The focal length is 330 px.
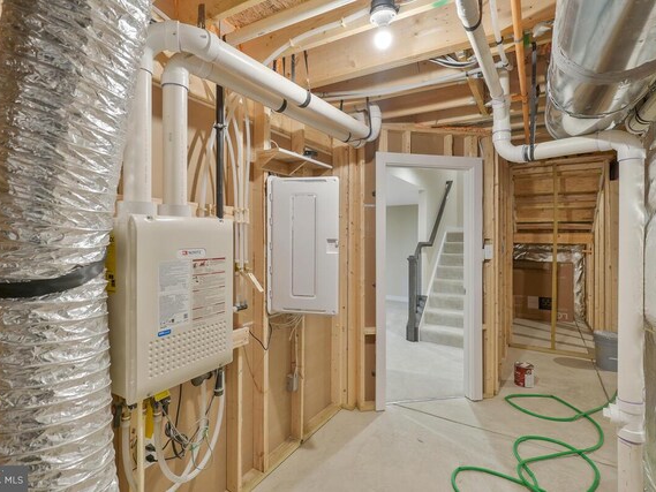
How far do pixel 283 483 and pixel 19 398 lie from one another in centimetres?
170

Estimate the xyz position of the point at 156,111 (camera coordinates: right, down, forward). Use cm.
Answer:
(-76, -60, 145)

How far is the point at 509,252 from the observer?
4.49 meters

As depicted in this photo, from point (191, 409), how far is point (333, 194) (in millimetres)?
1405

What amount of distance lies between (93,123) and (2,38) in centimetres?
27

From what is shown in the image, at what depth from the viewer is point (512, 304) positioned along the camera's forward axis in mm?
5110

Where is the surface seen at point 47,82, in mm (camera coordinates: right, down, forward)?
(-636, -371, 732)

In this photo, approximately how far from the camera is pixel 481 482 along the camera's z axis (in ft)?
6.61

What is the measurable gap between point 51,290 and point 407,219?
7.35 metres

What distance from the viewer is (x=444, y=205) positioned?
565 cm

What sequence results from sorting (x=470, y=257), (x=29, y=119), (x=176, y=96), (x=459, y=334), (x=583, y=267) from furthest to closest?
(x=583, y=267)
(x=459, y=334)
(x=470, y=257)
(x=176, y=96)
(x=29, y=119)

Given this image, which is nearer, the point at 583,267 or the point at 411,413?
the point at 411,413

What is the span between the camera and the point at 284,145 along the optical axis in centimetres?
231

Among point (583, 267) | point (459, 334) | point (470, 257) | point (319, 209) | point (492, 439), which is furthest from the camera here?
point (583, 267)

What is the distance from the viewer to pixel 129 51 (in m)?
0.85

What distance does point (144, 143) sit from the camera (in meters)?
1.06

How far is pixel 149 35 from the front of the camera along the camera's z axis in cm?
114

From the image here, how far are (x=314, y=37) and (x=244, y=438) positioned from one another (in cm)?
234

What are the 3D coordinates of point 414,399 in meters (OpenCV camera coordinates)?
(0.78, 1.39, 3.03)

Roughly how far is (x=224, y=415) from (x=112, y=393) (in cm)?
93

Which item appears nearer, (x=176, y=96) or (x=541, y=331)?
(x=176, y=96)

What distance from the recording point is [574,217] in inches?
195

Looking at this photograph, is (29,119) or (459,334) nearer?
(29,119)
